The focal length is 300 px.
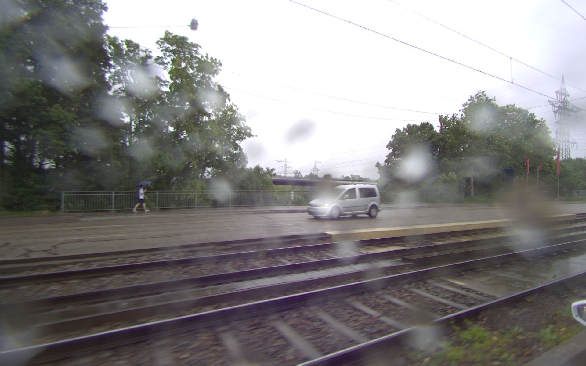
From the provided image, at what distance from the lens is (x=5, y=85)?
1376 centimetres

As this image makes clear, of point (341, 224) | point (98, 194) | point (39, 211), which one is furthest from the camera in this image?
point (98, 194)

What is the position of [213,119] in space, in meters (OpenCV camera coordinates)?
(-6.72, -5.17, 24.63)

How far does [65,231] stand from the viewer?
998 cm

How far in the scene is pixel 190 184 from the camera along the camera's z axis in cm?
2339

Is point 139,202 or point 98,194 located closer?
point 98,194

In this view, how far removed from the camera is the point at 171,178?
95.9ft

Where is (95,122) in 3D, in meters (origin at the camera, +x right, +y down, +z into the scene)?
(-11.82, -3.56, 17.79)

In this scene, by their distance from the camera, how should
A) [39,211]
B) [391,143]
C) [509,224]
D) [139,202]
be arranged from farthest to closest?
[391,143] > [139,202] > [39,211] > [509,224]

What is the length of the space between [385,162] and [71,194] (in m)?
39.4

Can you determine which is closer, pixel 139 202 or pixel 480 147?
pixel 139 202

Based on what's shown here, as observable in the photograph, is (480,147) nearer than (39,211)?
No

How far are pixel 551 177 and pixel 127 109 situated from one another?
74.6 metres

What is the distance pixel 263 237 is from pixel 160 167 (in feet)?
59.9

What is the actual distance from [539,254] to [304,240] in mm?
6091

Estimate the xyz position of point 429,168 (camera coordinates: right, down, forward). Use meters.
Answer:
(17.73, -2.11, 39.71)

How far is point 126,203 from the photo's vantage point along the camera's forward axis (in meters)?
18.9

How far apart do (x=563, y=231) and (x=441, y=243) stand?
621 centimetres

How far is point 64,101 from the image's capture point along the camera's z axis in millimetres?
16824

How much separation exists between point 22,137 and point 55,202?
12.5ft

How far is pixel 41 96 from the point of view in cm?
1539

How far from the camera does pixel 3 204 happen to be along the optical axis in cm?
1687

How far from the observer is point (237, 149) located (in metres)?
28.5
